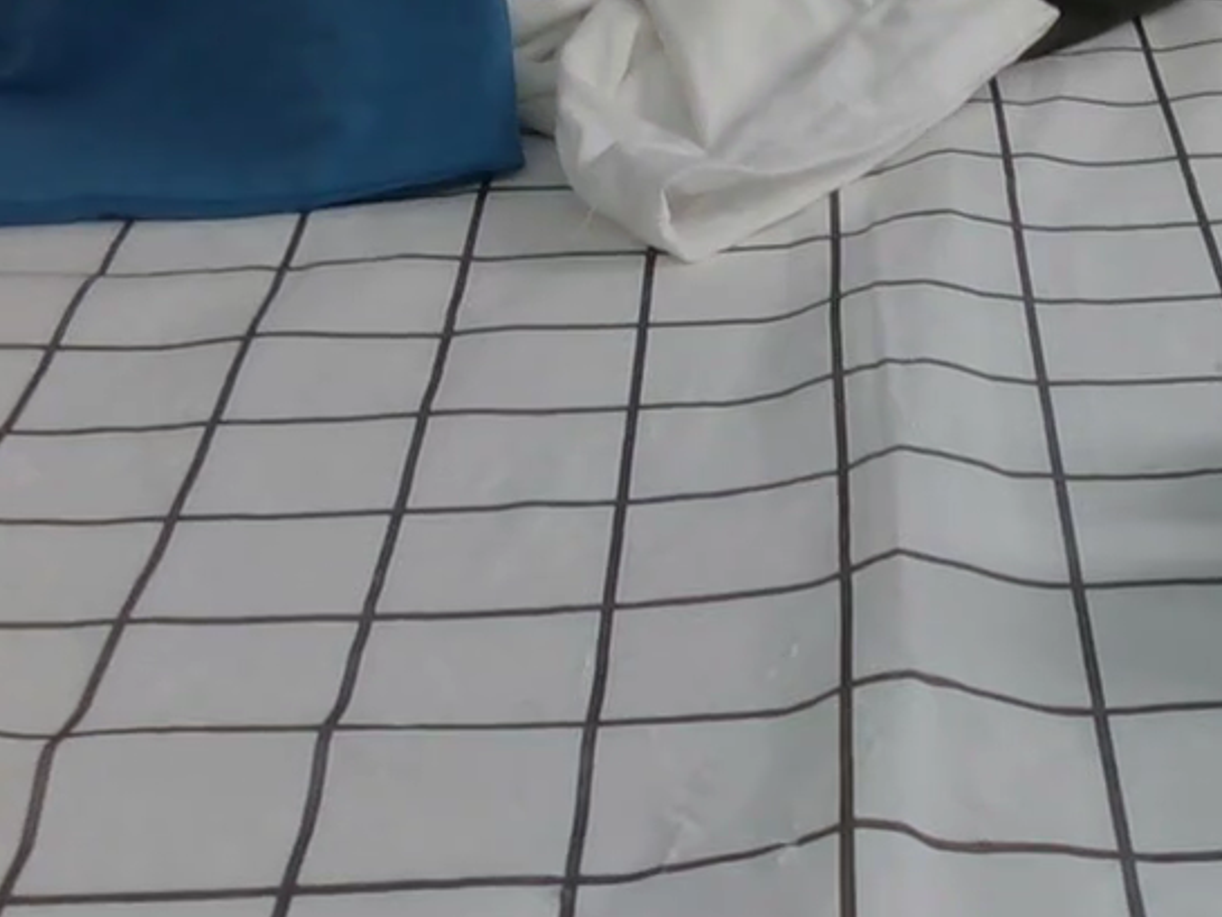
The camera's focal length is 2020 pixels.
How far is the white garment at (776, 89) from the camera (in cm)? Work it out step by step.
Actual size ≈ 12.7 cm
Opposite edges: (521, 89), (978, 89)
Apparent size = 978 − 521 = 457 px
Depth = focal length × actual size / apparent size = 2020 × 12.7 / 457 = 56.1 cm
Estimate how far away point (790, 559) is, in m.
0.405
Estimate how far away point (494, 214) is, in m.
0.542
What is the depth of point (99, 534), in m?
0.425
